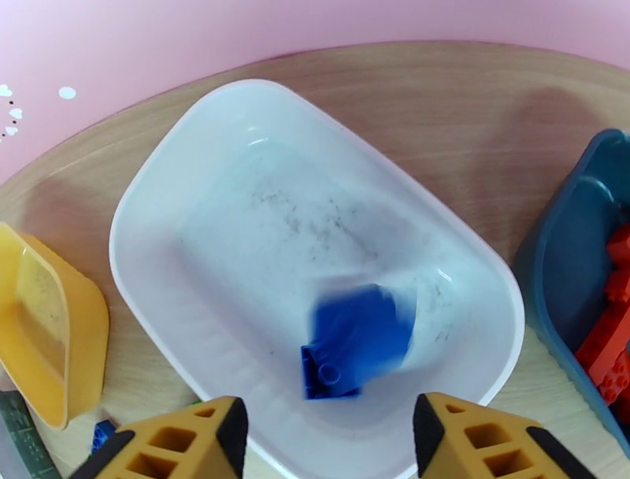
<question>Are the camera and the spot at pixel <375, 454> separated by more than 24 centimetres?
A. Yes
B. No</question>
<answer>B. No</answer>
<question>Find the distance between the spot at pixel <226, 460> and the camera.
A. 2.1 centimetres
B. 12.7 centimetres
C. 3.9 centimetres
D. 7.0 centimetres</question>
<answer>D. 7.0 centimetres</answer>
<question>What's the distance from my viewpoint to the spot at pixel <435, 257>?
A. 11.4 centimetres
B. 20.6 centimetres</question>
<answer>B. 20.6 centimetres</answer>
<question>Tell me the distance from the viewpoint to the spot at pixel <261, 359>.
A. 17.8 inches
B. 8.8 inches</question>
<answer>B. 8.8 inches</answer>
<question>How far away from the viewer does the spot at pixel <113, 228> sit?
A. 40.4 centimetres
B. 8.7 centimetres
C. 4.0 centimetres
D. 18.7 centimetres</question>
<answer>D. 18.7 centimetres</answer>
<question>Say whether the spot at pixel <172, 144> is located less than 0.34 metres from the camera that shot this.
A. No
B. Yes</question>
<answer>B. Yes</answer>
